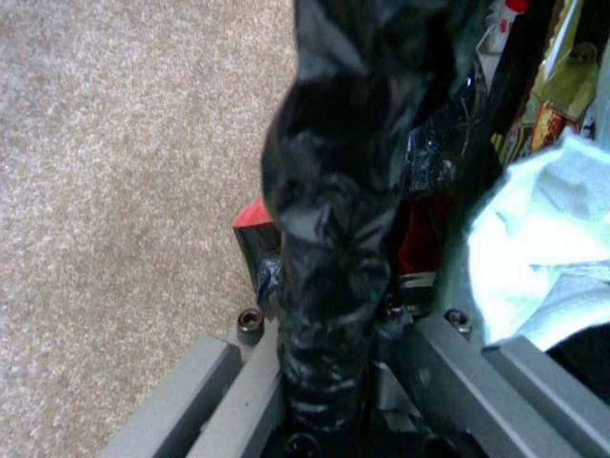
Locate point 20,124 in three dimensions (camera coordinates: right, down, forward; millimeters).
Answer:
(-248, -69, 268)

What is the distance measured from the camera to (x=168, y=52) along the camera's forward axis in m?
0.316

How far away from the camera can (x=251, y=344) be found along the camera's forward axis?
90mm

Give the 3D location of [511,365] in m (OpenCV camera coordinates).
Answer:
(0.051, 0.025, 0.077)

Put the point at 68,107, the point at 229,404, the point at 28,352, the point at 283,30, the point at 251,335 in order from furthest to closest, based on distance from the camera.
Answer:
the point at 283,30, the point at 68,107, the point at 28,352, the point at 251,335, the point at 229,404

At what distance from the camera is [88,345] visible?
234 mm

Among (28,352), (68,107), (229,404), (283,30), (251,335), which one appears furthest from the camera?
(283,30)

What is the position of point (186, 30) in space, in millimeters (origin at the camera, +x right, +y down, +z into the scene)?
(-125, -158, 327)

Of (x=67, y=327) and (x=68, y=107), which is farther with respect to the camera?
(x=68, y=107)

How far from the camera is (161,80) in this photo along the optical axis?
30.6cm

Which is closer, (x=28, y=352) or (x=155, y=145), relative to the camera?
(x=28, y=352)

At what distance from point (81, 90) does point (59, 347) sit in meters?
0.175

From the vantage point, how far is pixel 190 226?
27.4cm

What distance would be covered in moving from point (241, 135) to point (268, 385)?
0.855ft

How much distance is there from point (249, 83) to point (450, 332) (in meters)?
0.293

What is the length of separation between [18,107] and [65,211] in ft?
0.291

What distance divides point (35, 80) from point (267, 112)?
212 millimetres

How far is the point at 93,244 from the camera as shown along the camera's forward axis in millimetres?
254

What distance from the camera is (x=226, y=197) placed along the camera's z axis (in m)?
0.287

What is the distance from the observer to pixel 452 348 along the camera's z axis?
0.259 ft

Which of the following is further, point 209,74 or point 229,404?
point 209,74

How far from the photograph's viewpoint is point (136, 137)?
0.937ft
